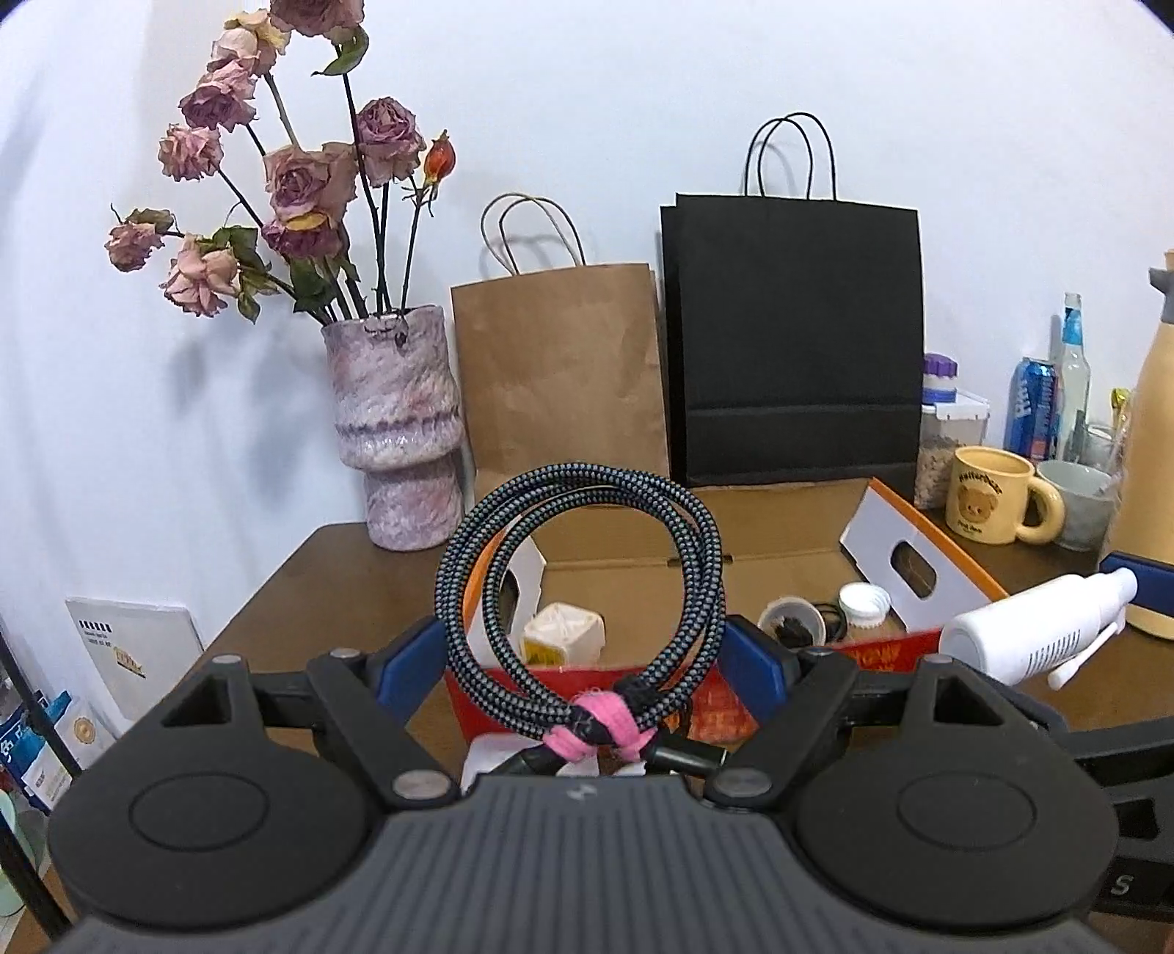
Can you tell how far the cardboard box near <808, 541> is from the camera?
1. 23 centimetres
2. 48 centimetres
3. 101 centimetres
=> 2.
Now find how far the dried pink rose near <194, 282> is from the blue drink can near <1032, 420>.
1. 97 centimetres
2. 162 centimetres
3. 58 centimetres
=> 1.
